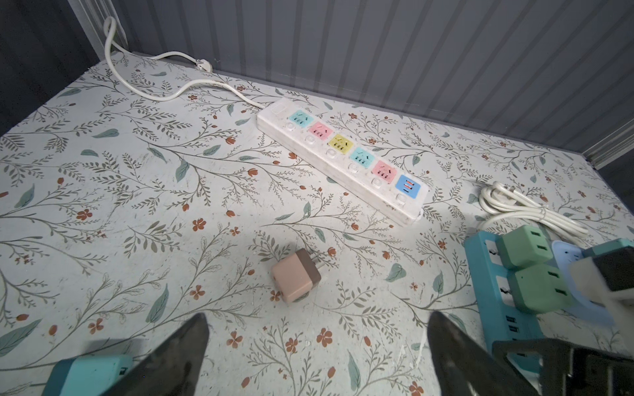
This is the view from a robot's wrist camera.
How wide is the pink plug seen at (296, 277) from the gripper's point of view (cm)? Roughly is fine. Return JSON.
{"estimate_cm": 5}
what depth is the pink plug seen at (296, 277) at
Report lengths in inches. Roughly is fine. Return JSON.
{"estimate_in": 10}
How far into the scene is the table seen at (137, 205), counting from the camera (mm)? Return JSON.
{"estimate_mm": 282}
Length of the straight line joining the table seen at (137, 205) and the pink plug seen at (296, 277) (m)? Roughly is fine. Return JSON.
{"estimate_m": 0.22}
